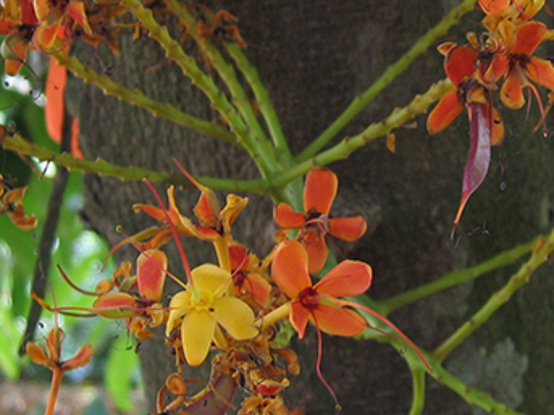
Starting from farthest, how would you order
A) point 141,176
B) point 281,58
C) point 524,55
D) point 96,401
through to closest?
point 96,401
point 281,58
point 141,176
point 524,55

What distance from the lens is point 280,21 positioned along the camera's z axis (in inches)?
18.3

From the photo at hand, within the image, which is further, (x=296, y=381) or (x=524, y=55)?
(x=296, y=381)

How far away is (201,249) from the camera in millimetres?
491

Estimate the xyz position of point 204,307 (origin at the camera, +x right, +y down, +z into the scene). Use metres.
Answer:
(-0.02, 0.03, 0.29)

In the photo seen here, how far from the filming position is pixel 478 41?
1.00 ft

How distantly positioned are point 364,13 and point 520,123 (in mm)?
100

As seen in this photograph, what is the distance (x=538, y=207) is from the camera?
1.66 ft

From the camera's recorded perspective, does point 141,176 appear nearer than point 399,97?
Yes

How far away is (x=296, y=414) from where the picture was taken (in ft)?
1.27

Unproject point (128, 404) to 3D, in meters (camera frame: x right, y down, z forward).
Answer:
(-0.21, 0.28, 1.34)

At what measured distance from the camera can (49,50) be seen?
0.36m

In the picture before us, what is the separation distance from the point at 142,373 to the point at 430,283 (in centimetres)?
22

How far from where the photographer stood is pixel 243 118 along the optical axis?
1.28 feet

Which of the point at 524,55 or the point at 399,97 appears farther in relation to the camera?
the point at 399,97

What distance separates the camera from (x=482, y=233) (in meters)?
0.48

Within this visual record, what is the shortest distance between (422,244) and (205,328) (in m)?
0.21

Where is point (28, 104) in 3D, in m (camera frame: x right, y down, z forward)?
(-0.20, -0.09, 0.76)

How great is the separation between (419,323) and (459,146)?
96mm

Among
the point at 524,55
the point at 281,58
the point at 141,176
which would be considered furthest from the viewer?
the point at 281,58

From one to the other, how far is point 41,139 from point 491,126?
489 mm

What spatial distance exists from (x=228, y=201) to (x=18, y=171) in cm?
27

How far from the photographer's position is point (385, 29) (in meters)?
0.46
